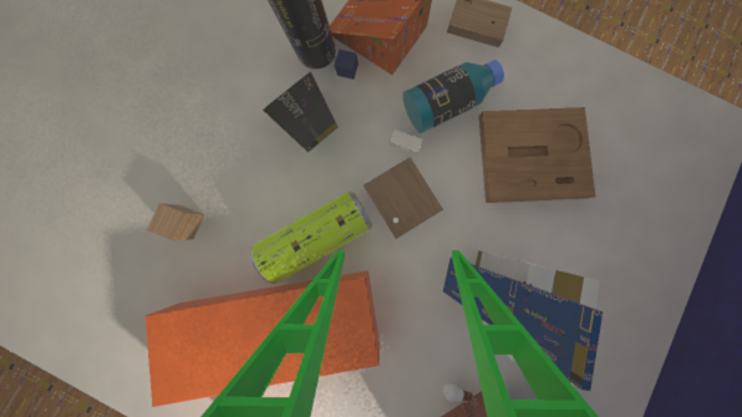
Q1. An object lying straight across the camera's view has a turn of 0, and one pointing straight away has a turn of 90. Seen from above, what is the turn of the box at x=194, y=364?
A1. 9°.

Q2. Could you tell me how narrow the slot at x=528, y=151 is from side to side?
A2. 1.4 cm.

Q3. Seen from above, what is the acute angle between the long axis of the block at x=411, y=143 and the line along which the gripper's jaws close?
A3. 21°.

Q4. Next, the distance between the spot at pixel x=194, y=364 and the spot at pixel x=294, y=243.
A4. 16.1 cm.

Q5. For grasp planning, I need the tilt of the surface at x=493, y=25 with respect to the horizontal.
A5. 0°.

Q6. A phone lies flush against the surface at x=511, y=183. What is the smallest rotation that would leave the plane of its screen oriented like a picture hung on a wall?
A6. 90°.

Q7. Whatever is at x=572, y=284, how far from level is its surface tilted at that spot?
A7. 0°.

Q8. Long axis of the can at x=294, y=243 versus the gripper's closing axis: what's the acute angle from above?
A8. 30°.

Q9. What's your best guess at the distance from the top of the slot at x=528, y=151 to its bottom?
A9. 1.1 cm.

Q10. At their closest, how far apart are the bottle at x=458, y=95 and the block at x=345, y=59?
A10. 7.3 cm.

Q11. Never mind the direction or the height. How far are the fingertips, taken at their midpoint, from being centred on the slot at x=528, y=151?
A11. 20.7 cm.

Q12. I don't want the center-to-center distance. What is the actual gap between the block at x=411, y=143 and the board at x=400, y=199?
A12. 0.7 cm.

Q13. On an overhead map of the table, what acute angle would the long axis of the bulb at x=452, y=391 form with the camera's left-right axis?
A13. 19°.

